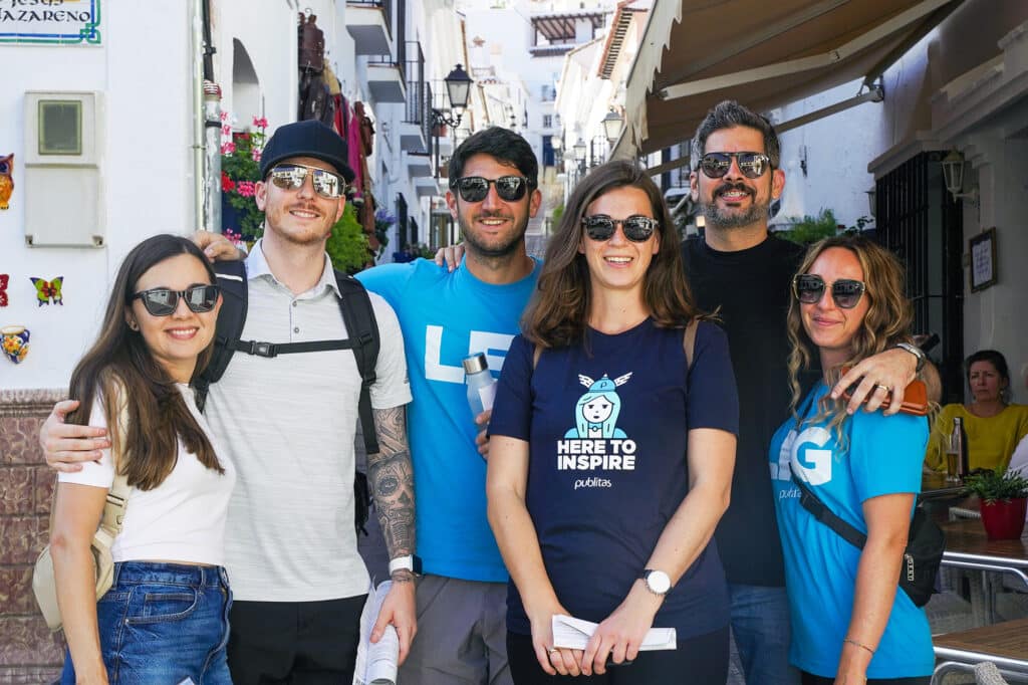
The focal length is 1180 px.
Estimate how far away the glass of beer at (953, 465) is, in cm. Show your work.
Edges: (952, 452), (953, 481)
True size ≈ 16.4 cm
Size in pixels = √((953 - 952)² + (481 - 452)²) = 29 px
Depth = focal length × true size / size in pixels = 1180 × 16.4 / 29 = 667.3 cm
